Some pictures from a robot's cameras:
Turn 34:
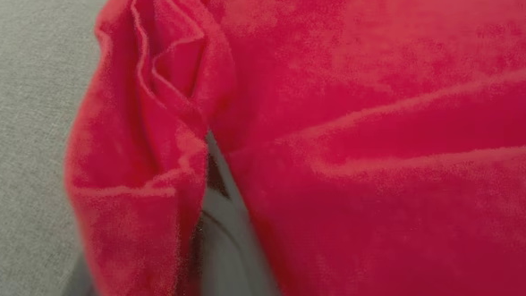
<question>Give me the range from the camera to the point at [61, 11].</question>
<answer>Roughly 28.8 centimetres.</answer>
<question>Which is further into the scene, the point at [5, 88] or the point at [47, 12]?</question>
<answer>The point at [47, 12] sits farther back.</answer>
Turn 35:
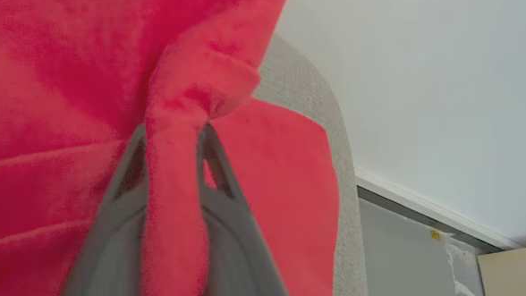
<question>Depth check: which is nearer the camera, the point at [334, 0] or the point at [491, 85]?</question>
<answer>The point at [334, 0] sits closer.</answer>
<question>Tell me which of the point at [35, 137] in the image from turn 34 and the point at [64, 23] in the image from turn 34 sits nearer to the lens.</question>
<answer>The point at [35, 137] in the image from turn 34 is nearer the lens.</answer>
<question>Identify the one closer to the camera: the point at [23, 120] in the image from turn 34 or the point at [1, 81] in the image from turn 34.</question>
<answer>Going with the point at [23, 120] in the image from turn 34.</answer>
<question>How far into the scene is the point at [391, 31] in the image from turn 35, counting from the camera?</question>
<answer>The depth is 44.8 centimetres.</answer>
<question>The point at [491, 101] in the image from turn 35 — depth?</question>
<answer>It's about 53.3 centimetres away.</answer>
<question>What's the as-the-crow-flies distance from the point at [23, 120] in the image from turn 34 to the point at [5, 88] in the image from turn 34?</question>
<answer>About 4.7 centimetres.</answer>
